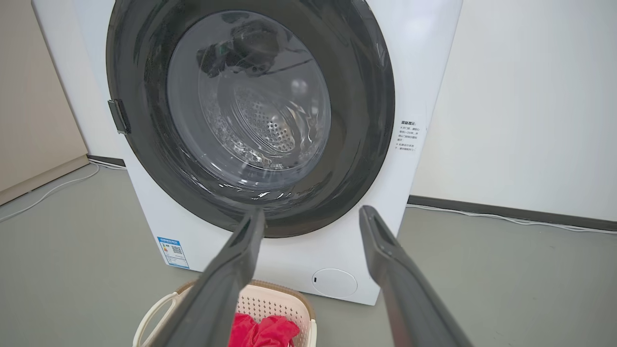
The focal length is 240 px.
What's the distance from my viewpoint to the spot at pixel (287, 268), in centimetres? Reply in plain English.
The spot at pixel (287, 268) sits 62.6 cm from the camera.
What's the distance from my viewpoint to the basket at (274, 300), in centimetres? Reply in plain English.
The basket at (274, 300) sits 51.5 cm from the camera.
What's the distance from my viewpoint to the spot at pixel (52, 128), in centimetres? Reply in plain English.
The spot at pixel (52, 128) sits 104.0 cm from the camera.
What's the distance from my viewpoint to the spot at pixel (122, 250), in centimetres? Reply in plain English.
The spot at pixel (122, 250) sits 76.1 cm from the camera.
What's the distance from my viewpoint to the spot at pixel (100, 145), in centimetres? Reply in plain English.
The spot at pixel (100, 145) sits 120.4 cm from the camera.
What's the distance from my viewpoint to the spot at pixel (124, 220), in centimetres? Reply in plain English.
The spot at pixel (124, 220) sits 87.0 cm from the camera.
